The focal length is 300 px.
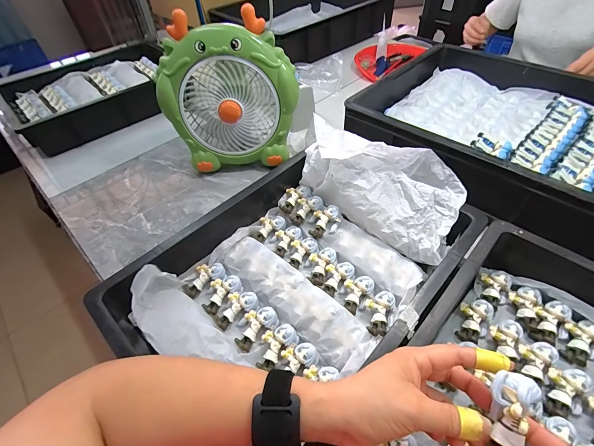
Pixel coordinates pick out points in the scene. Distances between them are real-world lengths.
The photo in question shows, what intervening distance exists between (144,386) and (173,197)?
476 mm

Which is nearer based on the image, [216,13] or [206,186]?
[206,186]

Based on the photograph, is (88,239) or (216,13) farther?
(216,13)

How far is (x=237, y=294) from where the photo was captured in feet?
1.44

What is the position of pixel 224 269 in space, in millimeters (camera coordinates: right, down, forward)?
(-113, 73, 474)

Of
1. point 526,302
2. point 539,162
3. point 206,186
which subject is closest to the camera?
point 526,302

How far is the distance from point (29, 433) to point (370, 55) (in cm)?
112.9

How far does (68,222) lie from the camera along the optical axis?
2.272 ft

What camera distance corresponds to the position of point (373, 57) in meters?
0.99

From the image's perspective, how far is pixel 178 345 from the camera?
365 mm

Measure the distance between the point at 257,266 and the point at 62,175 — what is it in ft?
2.38

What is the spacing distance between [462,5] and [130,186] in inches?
96.70

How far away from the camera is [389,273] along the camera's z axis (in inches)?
17.29

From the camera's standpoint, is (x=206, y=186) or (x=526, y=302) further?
(x=206, y=186)

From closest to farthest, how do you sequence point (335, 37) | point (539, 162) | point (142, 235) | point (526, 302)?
1. point (526, 302)
2. point (539, 162)
3. point (142, 235)
4. point (335, 37)

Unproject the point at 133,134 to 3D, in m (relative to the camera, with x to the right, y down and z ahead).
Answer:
(-0.514, -0.278, 0.951)

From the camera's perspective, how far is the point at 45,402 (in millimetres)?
227

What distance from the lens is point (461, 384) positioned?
260 mm

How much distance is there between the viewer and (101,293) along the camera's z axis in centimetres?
38.6

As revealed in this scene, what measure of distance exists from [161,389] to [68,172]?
2.812ft

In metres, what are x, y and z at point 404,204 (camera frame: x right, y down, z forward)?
(0.164, -0.027, 0.460)

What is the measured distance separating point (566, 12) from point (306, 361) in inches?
49.04

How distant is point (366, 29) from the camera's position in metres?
1.14
